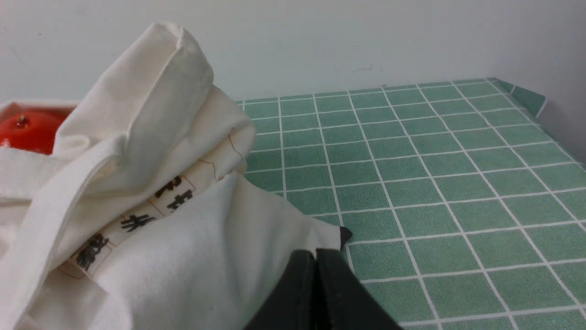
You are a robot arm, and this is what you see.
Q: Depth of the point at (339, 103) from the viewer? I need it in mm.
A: 566 mm
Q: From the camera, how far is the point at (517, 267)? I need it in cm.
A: 31.5 cm
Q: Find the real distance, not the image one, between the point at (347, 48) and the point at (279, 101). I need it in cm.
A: 11.8 cm
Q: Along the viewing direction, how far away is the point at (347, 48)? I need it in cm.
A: 55.9 cm
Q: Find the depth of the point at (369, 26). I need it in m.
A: 0.540 m
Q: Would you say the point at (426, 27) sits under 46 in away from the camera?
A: Yes
